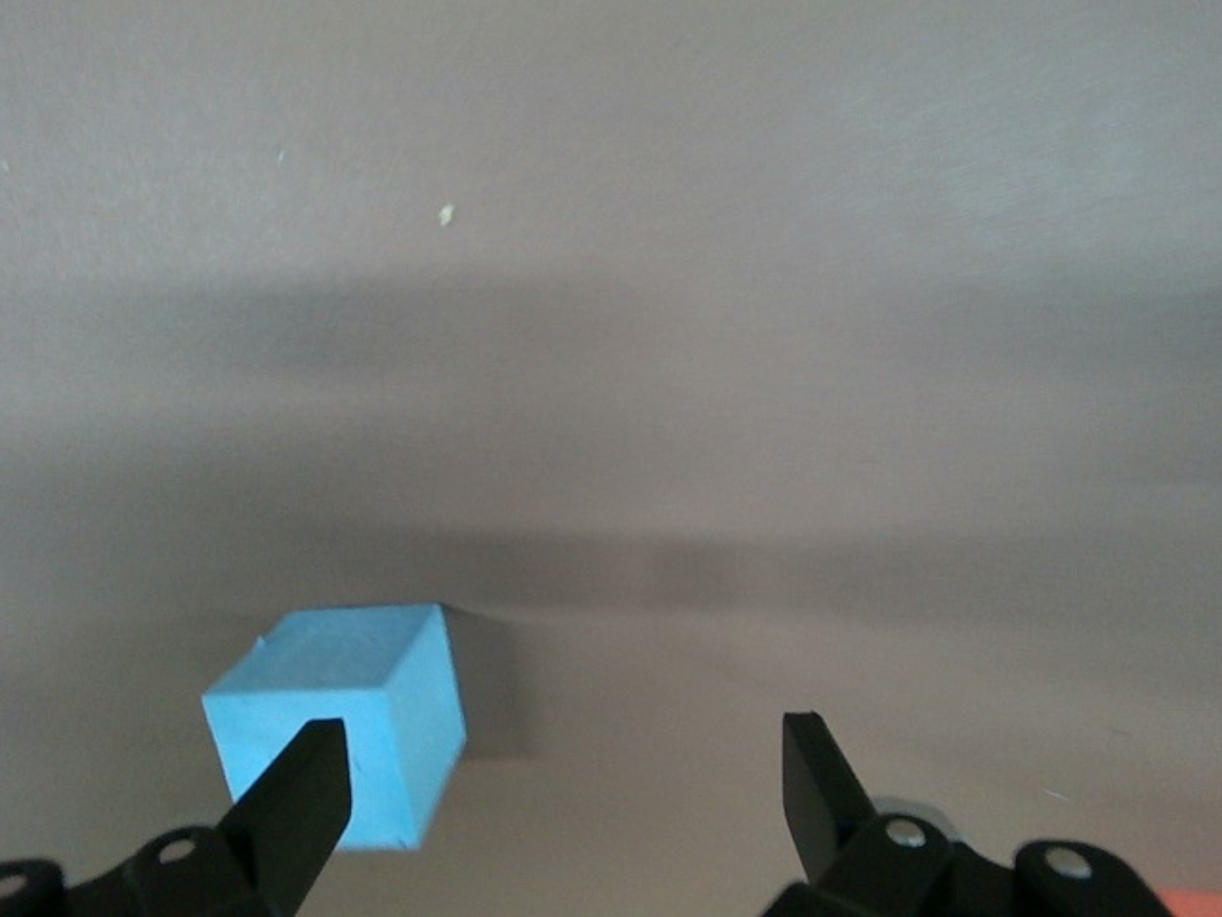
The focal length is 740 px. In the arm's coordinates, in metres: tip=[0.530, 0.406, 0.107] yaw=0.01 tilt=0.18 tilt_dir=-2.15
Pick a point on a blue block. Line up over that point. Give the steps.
Blue block: pixel (371, 667)
Going straight down, the gripper lands at: (612, 552)
Gap right in the picture ≈ -0.072 m
Gap up in the picture ≈ -0.024 m
Picture right, in the arm's axes = (cos(yaw), sin(yaw)) = (cos(0.01), sin(0.01)) = (1.000, 0.010)
Picture up, in the arm's axes = (-sin(yaw), cos(yaw)) = (-0.010, 1.000)
Move = gap right × picture right + gap up × picture up = -0.072 × (1.000, 0.010) + (-0.024) × (-0.010, 1.000) = (-0.072, -0.025) m
Goal = tip + move = (0.530, 0.406) + (-0.072, -0.025) = (0.458, 0.381) m
Length of the move = √((-0.072)² + (-0.025)²) = 0.076 m
Lined up already (within 0.02 m)? 0.076 ≥ 0.02, so no
